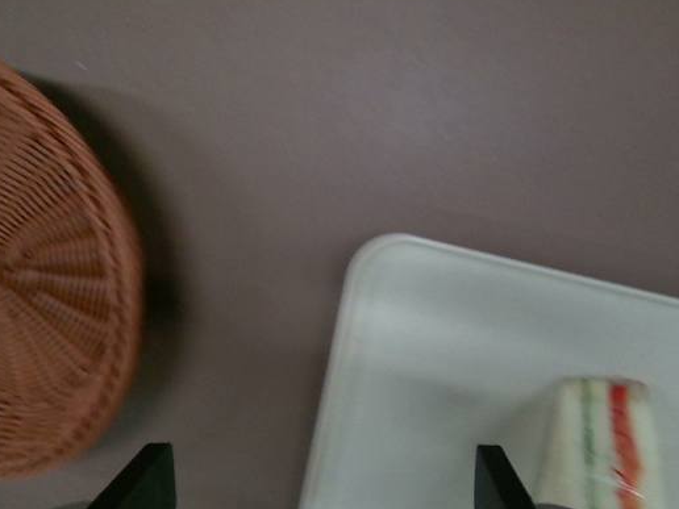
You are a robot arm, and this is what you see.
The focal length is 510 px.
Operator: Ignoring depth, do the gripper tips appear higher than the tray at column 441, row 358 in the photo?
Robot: No.
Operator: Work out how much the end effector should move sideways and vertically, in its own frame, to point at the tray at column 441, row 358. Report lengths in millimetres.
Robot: Shift 62 millimetres right and 22 millimetres down.
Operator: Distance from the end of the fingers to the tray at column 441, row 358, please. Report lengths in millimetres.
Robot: My estimate: 179 millimetres.
